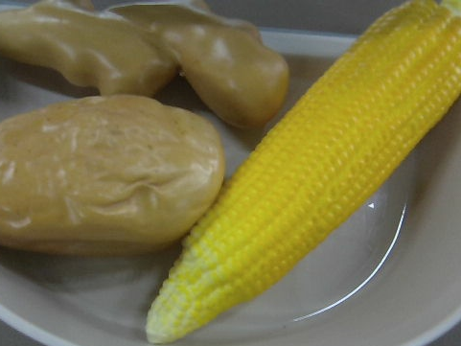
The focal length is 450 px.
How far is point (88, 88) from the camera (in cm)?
21.2
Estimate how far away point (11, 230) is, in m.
0.151
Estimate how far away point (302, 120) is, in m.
0.182
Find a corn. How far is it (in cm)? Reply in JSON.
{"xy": [338, 144], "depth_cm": 17.3}
